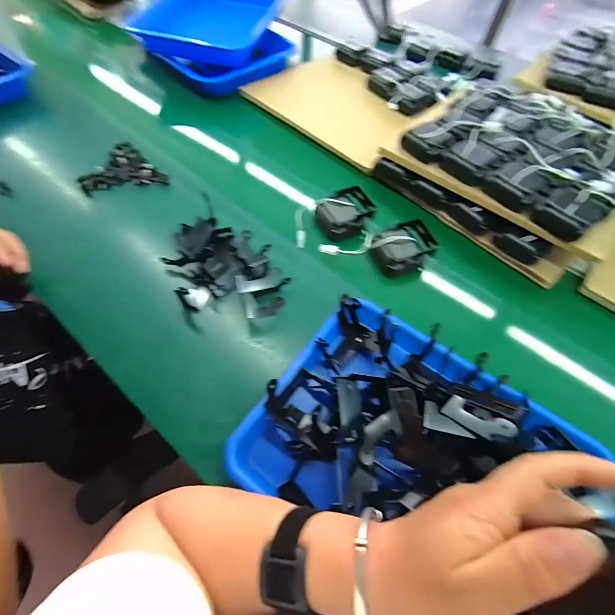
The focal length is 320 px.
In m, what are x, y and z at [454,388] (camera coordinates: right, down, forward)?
(0.146, 0.081, 0.321)

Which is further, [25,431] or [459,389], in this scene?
[25,431]

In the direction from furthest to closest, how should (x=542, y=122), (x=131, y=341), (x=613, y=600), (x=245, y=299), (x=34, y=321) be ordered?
(x=542, y=122)
(x=34, y=321)
(x=245, y=299)
(x=131, y=341)
(x=613, y=600)

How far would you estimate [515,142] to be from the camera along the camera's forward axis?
49.4cm

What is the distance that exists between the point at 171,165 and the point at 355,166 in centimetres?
32.9

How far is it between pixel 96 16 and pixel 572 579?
1361 millimetres

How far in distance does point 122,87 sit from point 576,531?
2.32m

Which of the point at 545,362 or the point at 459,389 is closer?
the point at 459,389

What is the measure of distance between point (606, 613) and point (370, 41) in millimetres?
1146

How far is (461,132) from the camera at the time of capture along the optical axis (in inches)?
20.11

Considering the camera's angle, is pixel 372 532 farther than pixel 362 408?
No

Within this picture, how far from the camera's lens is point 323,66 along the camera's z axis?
31.26 inches

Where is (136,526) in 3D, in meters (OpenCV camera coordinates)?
(-0.134, 0.172, 0.254)

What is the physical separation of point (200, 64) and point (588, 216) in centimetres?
82.2

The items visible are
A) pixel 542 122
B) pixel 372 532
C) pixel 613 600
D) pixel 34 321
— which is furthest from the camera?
pixel 542 122

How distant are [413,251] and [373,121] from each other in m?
0.35

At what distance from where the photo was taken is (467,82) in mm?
752

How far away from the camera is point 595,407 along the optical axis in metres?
1.06

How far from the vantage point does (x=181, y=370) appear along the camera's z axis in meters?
0.38

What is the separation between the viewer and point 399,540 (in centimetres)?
17.5

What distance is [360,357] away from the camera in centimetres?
39.7

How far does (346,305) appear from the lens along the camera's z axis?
0.39 meters

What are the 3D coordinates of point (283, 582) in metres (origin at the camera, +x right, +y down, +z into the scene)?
(-0.015, 0.171, 0.200)
